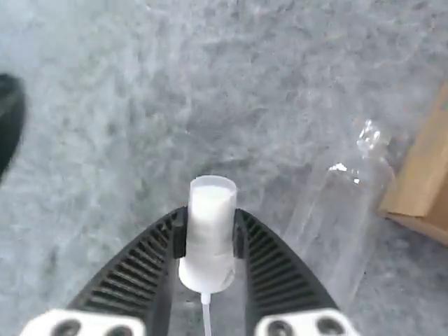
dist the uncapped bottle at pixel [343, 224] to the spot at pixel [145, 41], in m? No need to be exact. 0.18m.
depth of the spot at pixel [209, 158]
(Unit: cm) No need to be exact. 21cm.
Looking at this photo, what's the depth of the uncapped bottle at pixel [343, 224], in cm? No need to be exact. 19cm.
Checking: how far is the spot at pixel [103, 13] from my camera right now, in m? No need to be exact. 0.23m.
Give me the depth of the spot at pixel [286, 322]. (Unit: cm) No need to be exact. 8cm.
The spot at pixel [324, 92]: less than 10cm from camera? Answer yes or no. No.
